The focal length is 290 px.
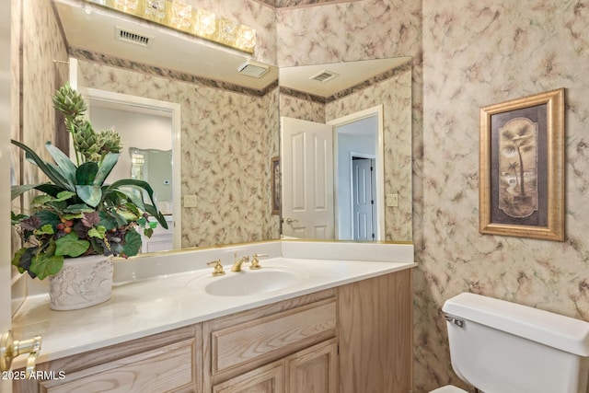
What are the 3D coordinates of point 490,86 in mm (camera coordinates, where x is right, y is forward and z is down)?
(885, 1317, -493)

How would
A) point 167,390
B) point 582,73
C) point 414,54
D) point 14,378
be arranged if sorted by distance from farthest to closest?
point 414,54 > point 582,73 > point 167,390 > point 14,378

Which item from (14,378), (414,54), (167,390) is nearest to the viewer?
(14,378)

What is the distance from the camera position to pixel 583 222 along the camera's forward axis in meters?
1.08

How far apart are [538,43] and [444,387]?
1.47 metres

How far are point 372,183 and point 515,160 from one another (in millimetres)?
659

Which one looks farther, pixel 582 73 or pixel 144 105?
pixel 144 105

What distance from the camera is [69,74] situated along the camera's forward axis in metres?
1.20

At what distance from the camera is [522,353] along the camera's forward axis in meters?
1.06

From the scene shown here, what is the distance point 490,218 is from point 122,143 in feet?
5.50

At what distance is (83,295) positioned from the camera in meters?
0.95

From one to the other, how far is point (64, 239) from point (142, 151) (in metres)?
0.57

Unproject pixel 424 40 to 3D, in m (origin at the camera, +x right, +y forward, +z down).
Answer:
(0.70, 1.56, -0.83)

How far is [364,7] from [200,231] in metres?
1.57

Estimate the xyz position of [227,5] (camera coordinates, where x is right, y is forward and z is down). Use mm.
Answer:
(-375, 1644, -1071)

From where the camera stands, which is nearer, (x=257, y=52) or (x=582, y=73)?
(x=582, y=73)

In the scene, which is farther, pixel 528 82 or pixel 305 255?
pixel 305 255

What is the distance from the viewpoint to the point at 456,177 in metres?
1.44

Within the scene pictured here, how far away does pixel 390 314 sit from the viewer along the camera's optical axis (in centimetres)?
145

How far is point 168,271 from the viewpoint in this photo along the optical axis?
4.49 ft

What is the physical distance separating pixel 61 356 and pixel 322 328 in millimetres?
860

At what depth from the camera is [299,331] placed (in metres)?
1.15

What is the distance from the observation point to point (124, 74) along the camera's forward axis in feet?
4.33
